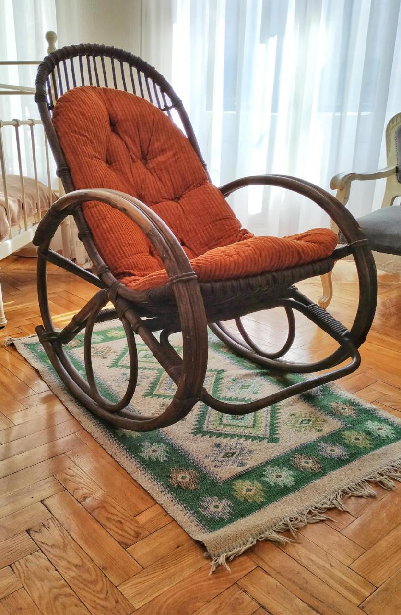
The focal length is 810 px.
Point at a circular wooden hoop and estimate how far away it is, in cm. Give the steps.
Pixel: (183, 302)
Edge pixels: (96, 190), (170, 424)
Size in the image = √((170 − 96)² + (424 − 190)²) = 245 px
Physical size ≈ 52.9 cm
Distance = focal length × physical size / size in the image = 810 × 52.9 / 245 = 174.9 cm
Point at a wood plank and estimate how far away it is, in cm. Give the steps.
Pixel: (92, 537)
Edge pixels: (52, 496), (130, 577)
Size in the image = √((130 − 52)² + (577 − 496)²) = 112 px
Physical size ≈ 23.8 cm
Distance = focal length × physical size / size in the image = 810 × 23.8 / 112 = 172.1 cm
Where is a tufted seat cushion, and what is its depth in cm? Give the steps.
Pixel: (166, 189)
Edge pixels: (56, 112), (274, 270)
Size in the image = √((274 − 56)² + (270 − 112)²) = 269 px
Physical size ≈ 74.5 cm
Distance = focal length × physical size / size in the image = 810 × 74.5 / 269 = 224.3 cm
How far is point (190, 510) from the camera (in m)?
1.774
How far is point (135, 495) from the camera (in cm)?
182.3
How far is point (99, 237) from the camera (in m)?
2.029
